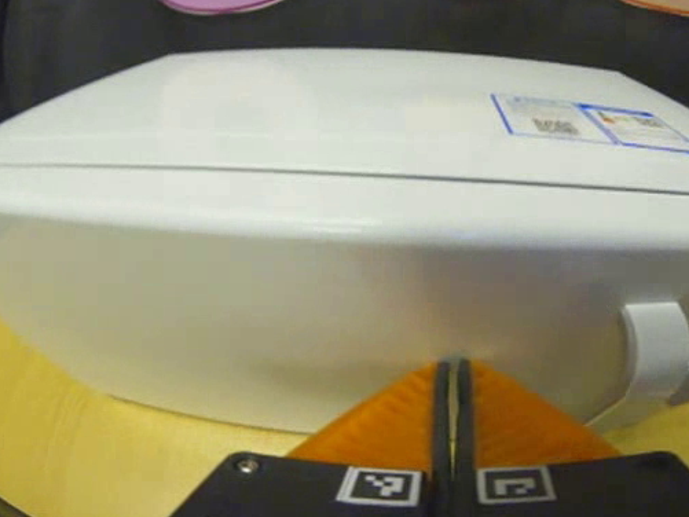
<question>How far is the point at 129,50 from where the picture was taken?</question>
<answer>52 centimeters.</answer>
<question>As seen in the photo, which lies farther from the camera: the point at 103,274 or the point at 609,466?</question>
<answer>The point at 103,274.</answer>
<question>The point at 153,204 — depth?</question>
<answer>11 centimeters.</answer>
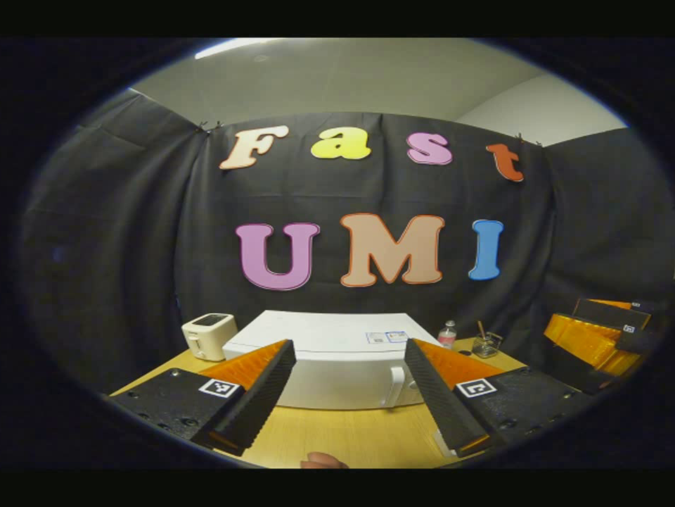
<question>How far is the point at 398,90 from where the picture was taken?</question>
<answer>88 centimeters.</answer>
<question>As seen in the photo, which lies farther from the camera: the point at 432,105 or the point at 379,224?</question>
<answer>The point at 432,105.</answer>
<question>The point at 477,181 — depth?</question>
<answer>68 centimeters.</answer>
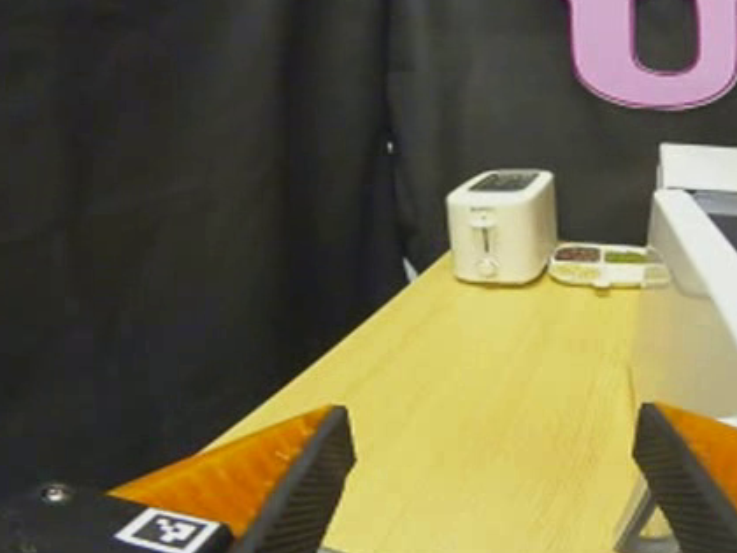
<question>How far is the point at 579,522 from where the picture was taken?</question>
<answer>38 centimeters.</answer>
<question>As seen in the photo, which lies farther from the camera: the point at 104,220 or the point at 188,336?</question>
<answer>The point at 188,336.</answer>
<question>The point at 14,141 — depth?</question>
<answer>52 centimeters.</answer>
